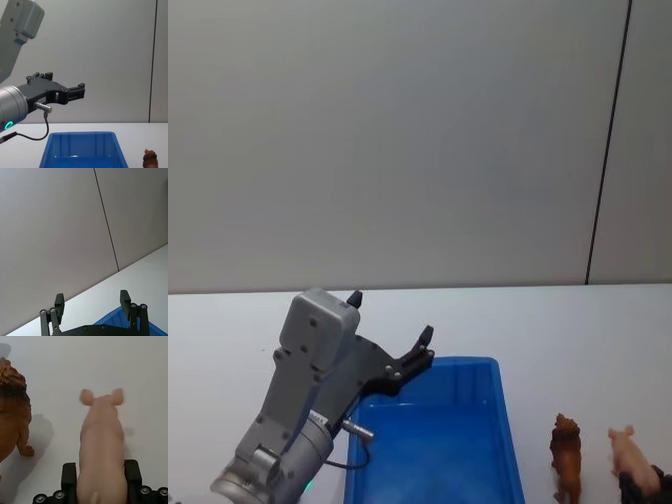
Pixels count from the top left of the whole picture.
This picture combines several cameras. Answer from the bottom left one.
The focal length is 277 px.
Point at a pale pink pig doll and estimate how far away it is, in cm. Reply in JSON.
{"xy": [102, 455], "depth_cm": 16.2}
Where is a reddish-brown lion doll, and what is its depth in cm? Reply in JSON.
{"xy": [0, 436], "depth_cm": 17.6}
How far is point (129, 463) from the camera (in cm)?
16.5
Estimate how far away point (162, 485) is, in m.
0.193
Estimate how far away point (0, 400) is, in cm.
18.2
